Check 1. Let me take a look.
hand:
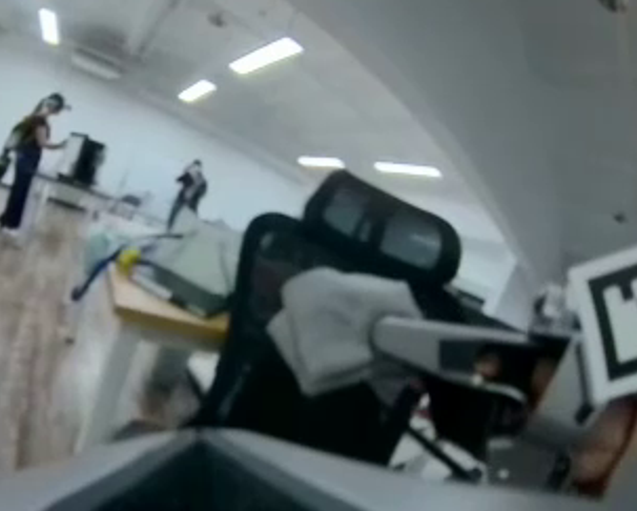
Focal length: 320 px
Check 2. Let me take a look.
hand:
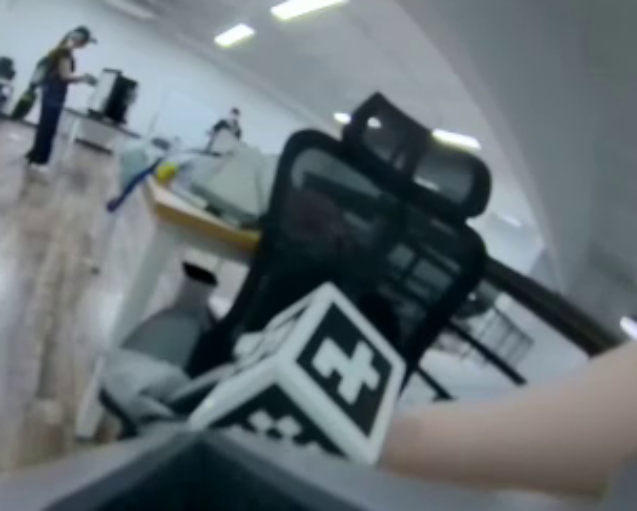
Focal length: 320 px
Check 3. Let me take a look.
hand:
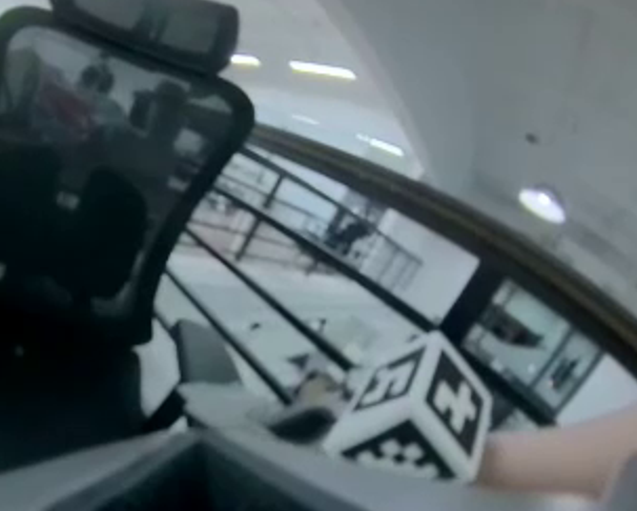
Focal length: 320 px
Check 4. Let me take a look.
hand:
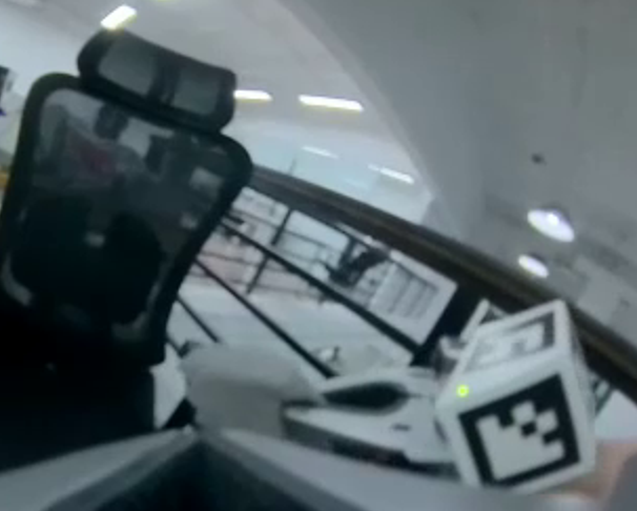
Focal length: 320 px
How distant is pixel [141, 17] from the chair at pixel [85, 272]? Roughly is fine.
5.6 m.

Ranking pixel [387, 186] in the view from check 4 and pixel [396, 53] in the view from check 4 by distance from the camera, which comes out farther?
Pixel [387, 186] in the view from check 4.

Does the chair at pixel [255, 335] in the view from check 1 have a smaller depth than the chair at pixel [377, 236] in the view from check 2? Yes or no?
Yes.

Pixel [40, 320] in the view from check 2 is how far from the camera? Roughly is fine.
0.9 m.

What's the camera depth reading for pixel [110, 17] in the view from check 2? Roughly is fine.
3.9 m.

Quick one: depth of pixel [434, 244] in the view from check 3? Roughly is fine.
6.6 m.

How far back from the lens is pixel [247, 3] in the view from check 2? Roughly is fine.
4.0 m.

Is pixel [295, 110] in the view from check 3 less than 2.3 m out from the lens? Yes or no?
No.

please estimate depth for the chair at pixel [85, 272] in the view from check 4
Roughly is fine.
0.5 m.

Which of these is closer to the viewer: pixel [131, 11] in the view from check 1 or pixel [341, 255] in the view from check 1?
Pixel [341, 255] in the view from check 1.

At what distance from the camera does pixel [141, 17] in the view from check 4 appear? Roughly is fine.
3.9 m.

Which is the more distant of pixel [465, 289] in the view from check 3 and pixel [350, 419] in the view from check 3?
Pixel [465, 289] in the view from check 3.

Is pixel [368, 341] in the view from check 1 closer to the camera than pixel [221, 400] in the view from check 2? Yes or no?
No.

